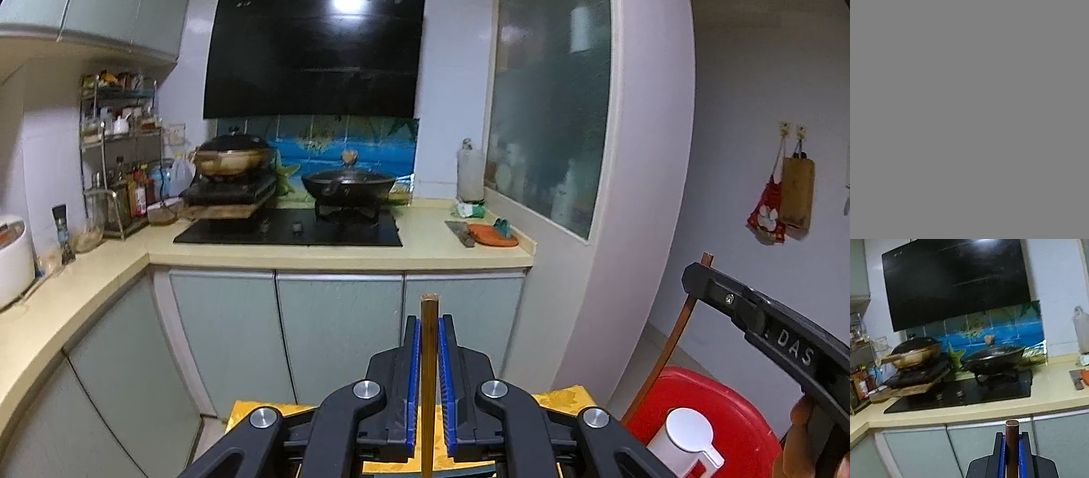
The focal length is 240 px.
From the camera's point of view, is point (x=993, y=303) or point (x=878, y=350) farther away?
point (x=878, y=350)
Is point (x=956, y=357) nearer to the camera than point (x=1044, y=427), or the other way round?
point (x=1044, y=427)
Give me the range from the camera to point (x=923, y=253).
around 1.29 m
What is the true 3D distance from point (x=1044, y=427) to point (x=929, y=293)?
around 0.95 m
